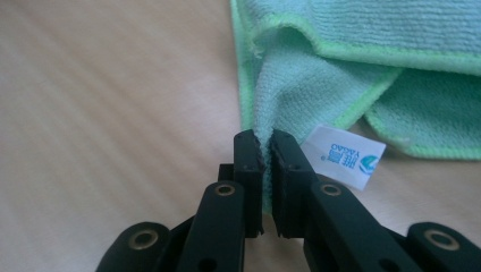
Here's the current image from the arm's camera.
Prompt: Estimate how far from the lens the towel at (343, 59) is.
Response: ~0.096 m

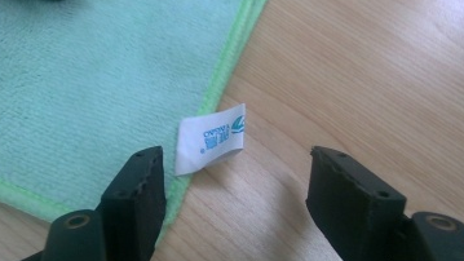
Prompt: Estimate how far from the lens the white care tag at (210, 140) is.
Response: ~0.101 m

